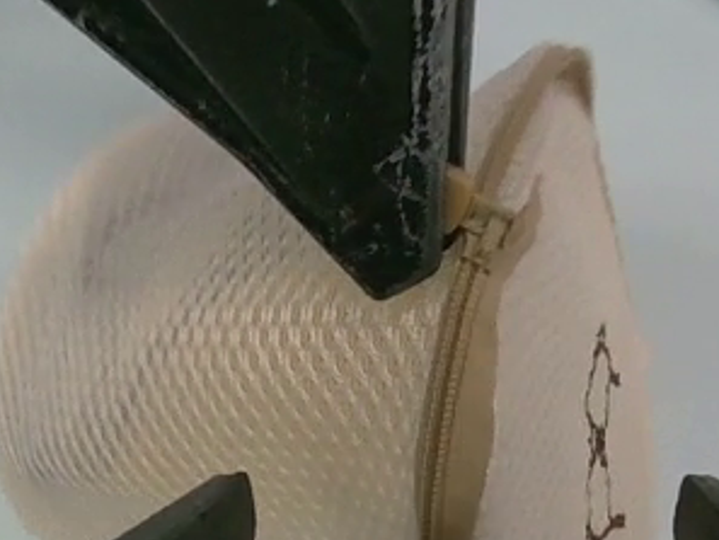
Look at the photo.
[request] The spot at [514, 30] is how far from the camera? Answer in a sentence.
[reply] In camera coordinates, the spot at [514, 30] has a depth of 48.9 cm.
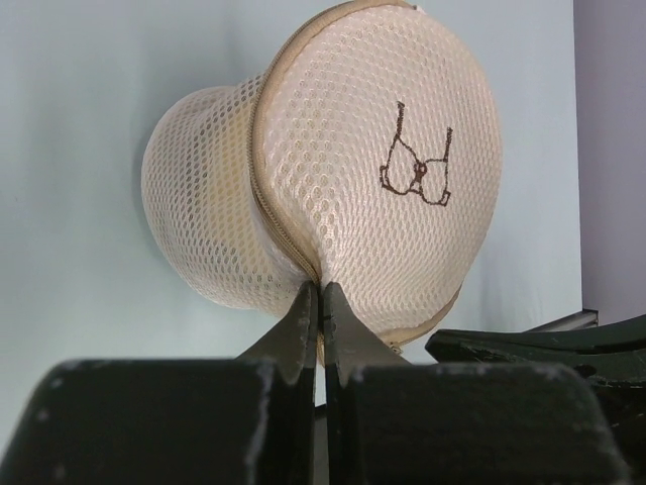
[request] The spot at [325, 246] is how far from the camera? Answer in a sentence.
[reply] In camera coordinates, the spot at [325, 246] has a depth of 13.7 cm.
